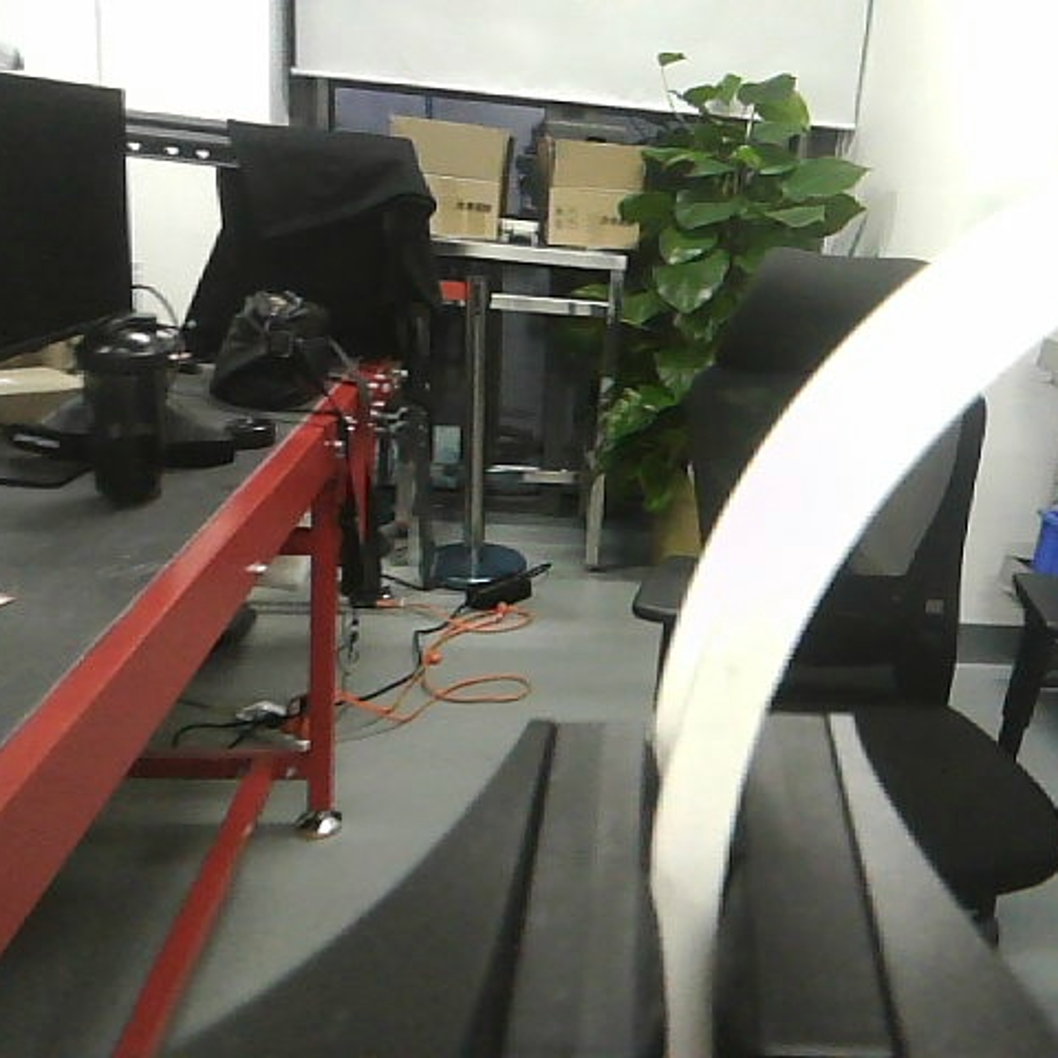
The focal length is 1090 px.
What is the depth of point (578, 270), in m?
3.162
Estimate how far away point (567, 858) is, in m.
0.083
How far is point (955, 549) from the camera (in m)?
1.725
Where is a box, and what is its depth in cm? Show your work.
Location: (461, 155)
Endpoints: (438, 235), (453, 121)
Size in pixels = sqrt((453 - 438)**2 + (235 - 121)**2) = 115 px
Actual size ~ 29.2 cm
Depth = focal length * actual size / size in pixels = 1090 * 29.2 / 115 = 276.8 cm
